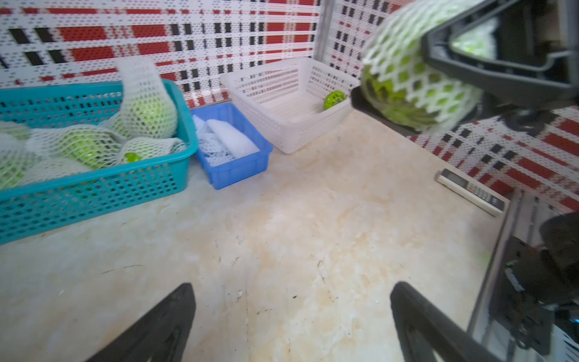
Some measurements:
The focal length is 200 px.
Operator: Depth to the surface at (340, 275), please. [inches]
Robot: 12.6 inches
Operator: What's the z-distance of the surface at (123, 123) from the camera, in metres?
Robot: 0.355 metres
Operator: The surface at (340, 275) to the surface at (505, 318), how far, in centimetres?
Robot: 24.8 centimetres
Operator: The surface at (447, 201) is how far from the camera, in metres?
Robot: 0.467 metres
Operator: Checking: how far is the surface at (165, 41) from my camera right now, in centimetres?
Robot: 49.0 centimetres
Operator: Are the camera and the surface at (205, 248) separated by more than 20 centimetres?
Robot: yes
